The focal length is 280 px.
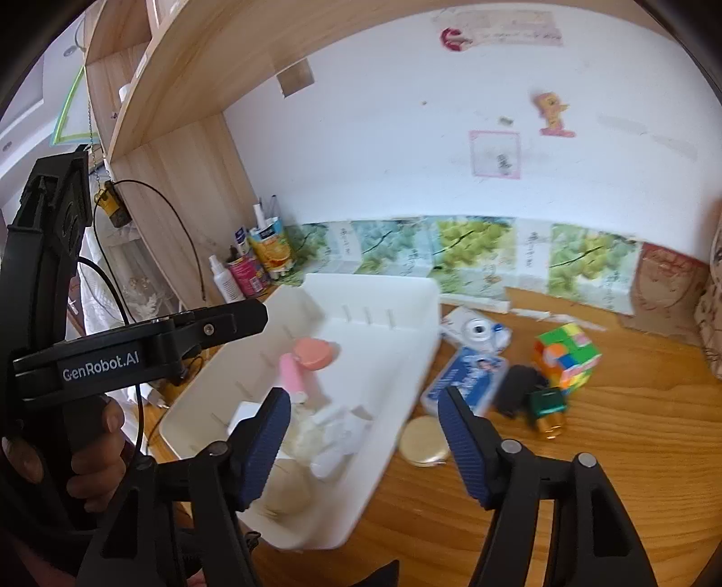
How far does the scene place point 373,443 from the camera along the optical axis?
8.12 inches

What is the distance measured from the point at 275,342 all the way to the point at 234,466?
35.5 cm

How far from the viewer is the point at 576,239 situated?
1.022 ft

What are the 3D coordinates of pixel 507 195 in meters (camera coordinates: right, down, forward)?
(0.206, -0.178, 0.337)

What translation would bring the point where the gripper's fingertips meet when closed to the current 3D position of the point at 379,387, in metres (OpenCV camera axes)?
(0.016, 0.045, 0.199)

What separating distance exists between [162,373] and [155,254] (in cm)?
52.9

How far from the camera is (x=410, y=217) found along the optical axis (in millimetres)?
443

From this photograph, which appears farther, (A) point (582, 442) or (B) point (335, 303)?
(B) point (335, 303)

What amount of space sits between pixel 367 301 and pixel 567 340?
0.264m

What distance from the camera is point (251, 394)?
36.9cm

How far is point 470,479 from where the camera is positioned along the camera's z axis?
7.4cm

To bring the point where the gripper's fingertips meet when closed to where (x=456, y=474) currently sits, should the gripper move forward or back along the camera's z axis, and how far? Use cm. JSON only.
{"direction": "forward", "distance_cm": 9.4}

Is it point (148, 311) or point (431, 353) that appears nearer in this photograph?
point (431, 353)

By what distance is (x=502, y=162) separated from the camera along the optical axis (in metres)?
0.310

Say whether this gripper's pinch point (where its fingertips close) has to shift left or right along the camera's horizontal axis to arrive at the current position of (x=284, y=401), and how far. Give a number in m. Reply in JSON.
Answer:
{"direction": "left", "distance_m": 0.034}

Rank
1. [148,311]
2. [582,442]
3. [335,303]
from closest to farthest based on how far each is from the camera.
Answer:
[582,442] → [335,303] → [148,311]

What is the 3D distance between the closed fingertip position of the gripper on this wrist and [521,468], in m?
0.080

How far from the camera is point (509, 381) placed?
0.844ft

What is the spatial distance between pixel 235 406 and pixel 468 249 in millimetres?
435

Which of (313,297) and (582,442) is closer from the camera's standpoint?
(582,442)

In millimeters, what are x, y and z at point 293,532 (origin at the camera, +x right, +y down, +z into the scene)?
(-71, 209, 208)

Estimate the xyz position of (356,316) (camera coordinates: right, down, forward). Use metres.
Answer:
(-0.014, -0.004, 0.424)

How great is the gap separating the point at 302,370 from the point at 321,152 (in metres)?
0.384

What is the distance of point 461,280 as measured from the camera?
0.445 m

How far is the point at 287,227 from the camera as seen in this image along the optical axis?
2.061 ft

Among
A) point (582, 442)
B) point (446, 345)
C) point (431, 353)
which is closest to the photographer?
point (582, 442)

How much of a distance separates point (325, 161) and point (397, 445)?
0.476m
